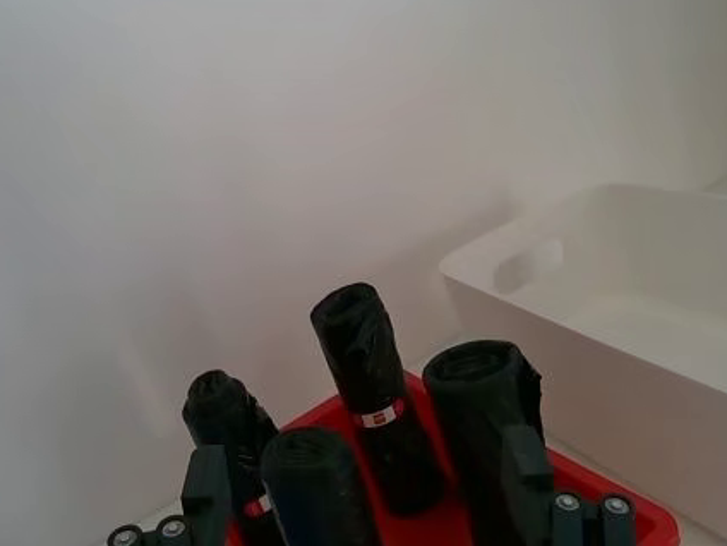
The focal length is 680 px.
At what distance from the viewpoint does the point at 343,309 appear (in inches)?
16.12

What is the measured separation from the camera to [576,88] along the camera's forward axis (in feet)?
2.209

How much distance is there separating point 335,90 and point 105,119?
18.2 cm

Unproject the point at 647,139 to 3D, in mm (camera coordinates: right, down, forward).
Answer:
(310, -146, 742)

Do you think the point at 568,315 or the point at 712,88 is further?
the point at 712,88

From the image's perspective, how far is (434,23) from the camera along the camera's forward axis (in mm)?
575

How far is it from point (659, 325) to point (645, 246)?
6.7 cm

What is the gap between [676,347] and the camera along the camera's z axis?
21.68 inches

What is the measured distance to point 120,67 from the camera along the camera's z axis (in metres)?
0.453

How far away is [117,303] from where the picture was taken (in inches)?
19.21

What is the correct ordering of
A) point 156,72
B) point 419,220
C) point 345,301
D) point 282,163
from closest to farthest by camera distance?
point 345,301 < point 156,72 < point 282,163 < point 419,220

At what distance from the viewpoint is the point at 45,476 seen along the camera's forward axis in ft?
1.598

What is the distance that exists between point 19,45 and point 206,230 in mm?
179

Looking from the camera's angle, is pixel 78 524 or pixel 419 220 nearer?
pixel 78 524

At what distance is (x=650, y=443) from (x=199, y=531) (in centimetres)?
31.1

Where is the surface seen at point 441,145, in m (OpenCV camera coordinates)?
(0.070, -0.115, 0.606)

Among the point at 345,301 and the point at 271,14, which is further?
the point at 271,14

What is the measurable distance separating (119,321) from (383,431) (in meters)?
0.212

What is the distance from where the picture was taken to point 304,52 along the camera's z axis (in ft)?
1.705

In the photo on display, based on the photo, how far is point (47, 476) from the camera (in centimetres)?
48.8

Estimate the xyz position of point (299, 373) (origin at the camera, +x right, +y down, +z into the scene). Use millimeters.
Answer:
(-56, 85, 583)

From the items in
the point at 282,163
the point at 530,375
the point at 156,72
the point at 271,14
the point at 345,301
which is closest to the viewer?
the point at 530,375

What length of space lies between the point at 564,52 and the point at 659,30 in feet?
0.459
